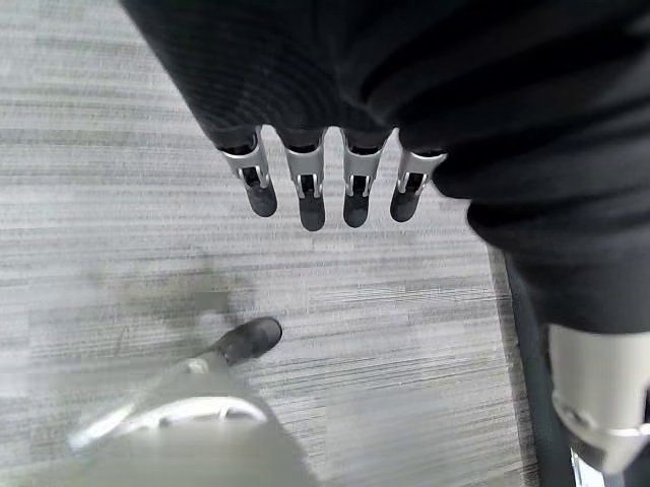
* **the point at (279, 347) camera distance (mm):** 571
* **the point at (407, 291) depth from viewpoint (mm):** 635
* **depth of the point at (431, 293) (mm):** 646
* **measured depth of the point at (575, 434) (mm):** 118
* **distance camera to the point at (501, 31) (mm):** 50
* **depth reading for the point at (359, 288) (mm):** 614
* **estimated depth of the point at (370, 470) (mm):** 580
